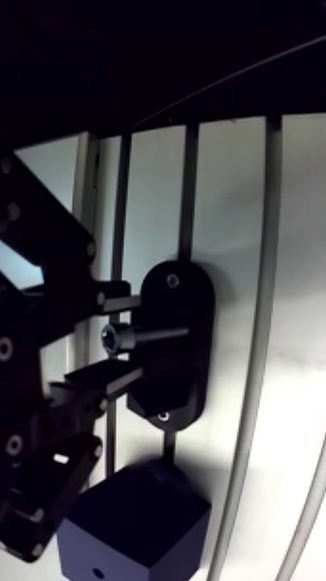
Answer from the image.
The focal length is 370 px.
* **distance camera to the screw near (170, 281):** 203 mm
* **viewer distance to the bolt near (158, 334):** 185 mm
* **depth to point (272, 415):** 185 mm
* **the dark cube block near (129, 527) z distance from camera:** 183 mm
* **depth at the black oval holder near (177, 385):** 205 mm
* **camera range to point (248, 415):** 200 mm
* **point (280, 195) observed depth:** 175 mm
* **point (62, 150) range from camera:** 242 mm
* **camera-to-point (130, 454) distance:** 245 mm
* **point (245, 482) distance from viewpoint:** 196 mm
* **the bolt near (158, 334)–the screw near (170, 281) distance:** 33 mm
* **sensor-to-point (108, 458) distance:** 263 mm
